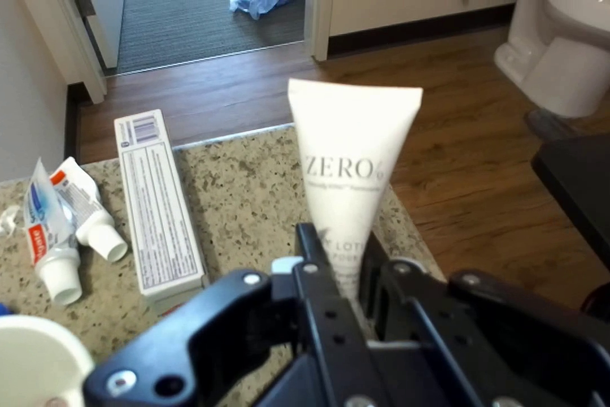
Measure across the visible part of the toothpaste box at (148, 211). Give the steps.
Actual span ~ 3.4 cm
Edges: (128, 217), (186, 201)
Span in pixels = sqrt((186 - 128)**2 + (217 - 201)**2) = 60 px
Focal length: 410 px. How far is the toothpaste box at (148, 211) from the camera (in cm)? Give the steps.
Distance from the camera = focal length * actual span / span in pixels = 410 * 3.4 / 60 = 23.2 cm
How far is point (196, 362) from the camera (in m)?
0.093
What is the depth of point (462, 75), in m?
1.669
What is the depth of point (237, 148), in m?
0.312
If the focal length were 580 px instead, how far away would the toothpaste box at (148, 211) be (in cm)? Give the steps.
Distance from the camera = focal length * actual span / span in pixels = 580 * 3.4 / 60 = 32.9 cm
